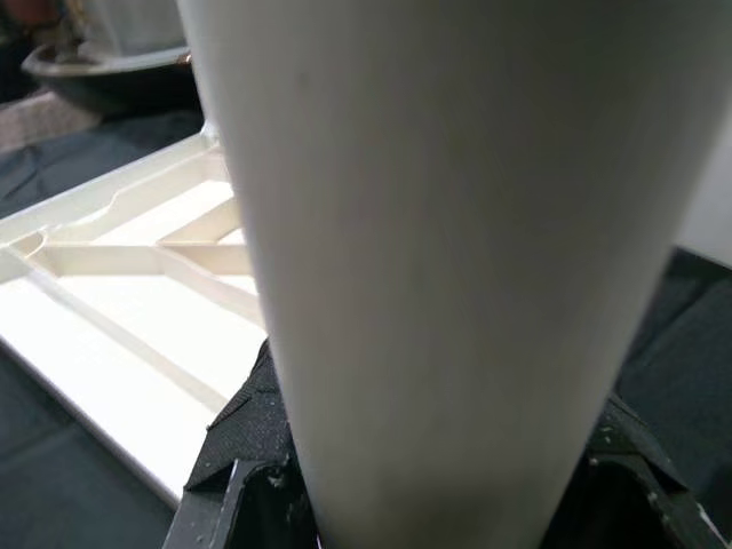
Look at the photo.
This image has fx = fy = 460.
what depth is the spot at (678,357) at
27.0 cm
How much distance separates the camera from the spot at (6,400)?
28.7 cm
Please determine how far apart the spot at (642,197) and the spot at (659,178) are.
0.2 cm
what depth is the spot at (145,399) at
25.0 cm
